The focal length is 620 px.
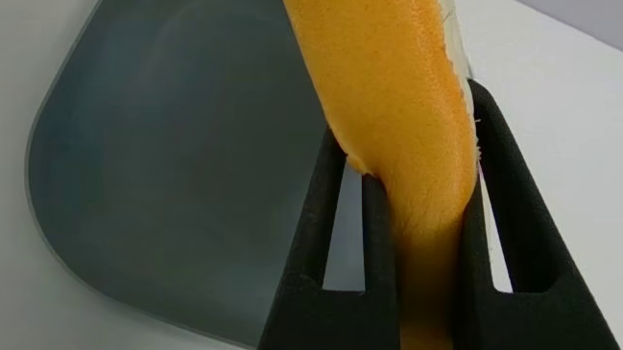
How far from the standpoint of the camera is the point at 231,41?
0.734 ft

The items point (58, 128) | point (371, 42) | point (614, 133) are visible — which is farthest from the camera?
point (614, 133)

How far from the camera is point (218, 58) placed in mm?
221

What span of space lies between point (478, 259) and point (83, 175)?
0.14m

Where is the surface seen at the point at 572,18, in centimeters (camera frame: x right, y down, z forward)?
(12.4, -7.4, 28.3)

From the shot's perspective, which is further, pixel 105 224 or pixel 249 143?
pixel 249 143

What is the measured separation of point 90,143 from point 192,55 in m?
0.05

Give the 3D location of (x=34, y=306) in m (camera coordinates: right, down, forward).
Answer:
(-0.081, 0.038, 0.191)

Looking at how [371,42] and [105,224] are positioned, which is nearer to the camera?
[371,42]

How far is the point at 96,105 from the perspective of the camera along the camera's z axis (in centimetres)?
19.9

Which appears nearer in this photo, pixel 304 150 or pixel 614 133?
pixel 304 150

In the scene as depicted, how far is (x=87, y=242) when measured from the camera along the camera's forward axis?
193mm

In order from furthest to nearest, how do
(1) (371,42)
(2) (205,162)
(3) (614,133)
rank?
(3) (614,133), (2) (205,162), (1) (371,42)

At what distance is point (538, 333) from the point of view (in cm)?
7.6

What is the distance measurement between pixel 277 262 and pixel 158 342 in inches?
1.72

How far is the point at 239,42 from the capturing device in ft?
0.74

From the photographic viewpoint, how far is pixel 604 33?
28.8 cm

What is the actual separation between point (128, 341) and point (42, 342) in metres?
0.02

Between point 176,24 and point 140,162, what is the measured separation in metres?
0.05

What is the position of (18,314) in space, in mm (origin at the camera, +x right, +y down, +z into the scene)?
(-84, 40, 189)

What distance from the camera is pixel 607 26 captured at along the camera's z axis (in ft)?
0.93

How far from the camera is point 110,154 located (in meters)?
0.20

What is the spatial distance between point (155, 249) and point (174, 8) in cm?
8.2
